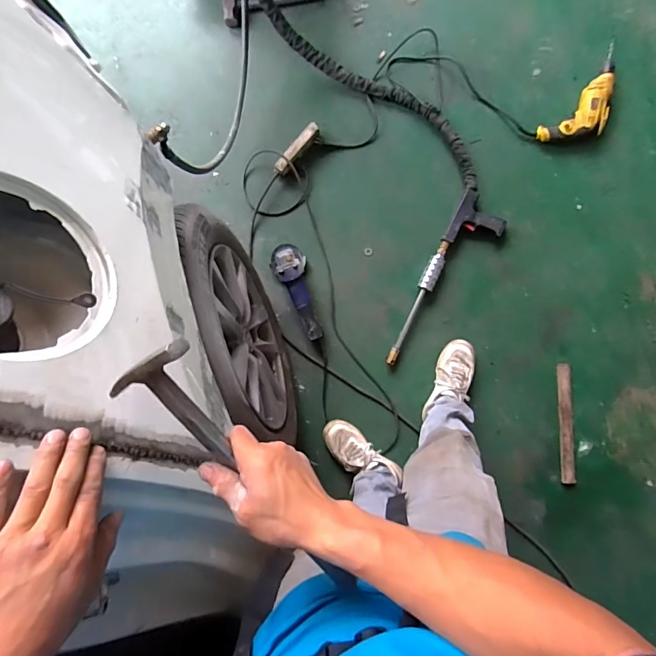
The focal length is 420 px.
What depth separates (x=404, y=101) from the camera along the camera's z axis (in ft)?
4.35

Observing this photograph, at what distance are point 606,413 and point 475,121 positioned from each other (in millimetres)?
979

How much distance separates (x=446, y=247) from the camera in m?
1.26

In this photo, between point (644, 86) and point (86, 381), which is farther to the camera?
point (644, 86)

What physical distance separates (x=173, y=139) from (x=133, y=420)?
3.905ft

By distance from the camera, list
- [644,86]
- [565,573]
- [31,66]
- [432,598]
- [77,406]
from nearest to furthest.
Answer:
[432,598] → [77,406] → [31,66] → [565,573] → [644,86]

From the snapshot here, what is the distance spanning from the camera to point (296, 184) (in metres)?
1.31

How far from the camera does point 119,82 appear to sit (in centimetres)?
138.1

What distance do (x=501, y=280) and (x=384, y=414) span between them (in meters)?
0.54

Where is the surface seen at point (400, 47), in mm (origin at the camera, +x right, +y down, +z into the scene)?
(229, -889, 1345)

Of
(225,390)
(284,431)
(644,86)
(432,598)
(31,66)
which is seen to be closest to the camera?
(432,598)

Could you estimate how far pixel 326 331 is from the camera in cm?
128.3

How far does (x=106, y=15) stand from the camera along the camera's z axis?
1400 mm

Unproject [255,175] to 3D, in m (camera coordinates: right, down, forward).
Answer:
(-0.228, -0.483, 1.340)

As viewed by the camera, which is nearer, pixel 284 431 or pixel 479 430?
pixel 284 431

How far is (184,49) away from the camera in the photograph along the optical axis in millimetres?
1393

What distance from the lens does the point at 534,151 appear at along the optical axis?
1.32 m

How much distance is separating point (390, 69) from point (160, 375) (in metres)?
1.34

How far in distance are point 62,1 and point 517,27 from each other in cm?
152.1

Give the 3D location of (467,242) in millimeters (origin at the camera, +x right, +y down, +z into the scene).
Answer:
(423, -259, 1282)

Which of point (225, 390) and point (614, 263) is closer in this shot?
point (225, 390)

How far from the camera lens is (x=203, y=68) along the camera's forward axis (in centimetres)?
138.7

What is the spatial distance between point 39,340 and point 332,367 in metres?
0.89
